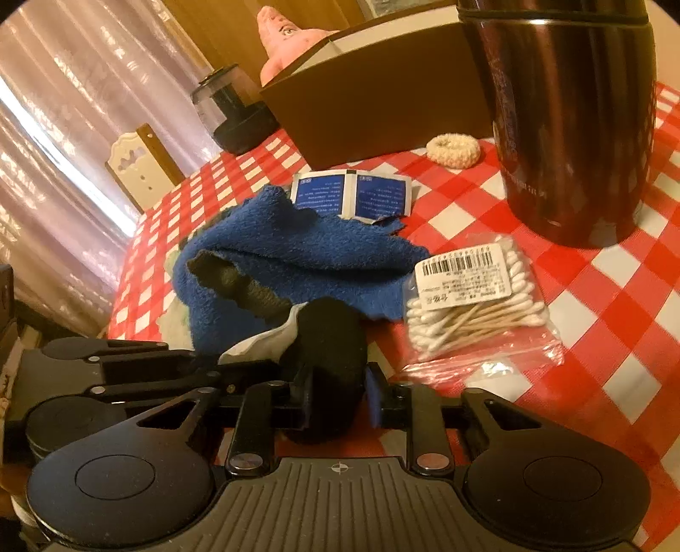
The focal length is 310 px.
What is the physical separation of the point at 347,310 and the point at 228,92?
49.7 cm

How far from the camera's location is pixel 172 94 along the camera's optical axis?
106.9cm

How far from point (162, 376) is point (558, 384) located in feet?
0.701

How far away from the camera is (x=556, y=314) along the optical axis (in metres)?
0.146

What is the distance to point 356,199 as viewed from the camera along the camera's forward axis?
0.778ft

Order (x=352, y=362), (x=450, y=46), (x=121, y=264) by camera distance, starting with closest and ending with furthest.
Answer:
(x=352, y=362)
(x=450, y=46)
(x=121, y=264)

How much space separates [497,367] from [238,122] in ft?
1.814

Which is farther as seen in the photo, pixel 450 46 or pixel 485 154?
pixel 485 154

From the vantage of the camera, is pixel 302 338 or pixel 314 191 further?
pixel 314 191

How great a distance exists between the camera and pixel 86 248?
4.293 feet

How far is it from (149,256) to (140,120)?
1.125 metres

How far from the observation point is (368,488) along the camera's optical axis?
5.0 centimetres

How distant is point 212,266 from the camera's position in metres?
0.179

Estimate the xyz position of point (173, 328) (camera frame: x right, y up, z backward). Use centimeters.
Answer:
(-17.0, -3.6, -29.7)

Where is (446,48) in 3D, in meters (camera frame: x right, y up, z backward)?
(0.086, 0.195, -0.187)

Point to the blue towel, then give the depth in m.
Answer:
(297,251), 0.192 m

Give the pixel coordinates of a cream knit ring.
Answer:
[452,148]

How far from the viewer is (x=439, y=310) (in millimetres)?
160

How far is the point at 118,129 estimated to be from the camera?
3.421 ft
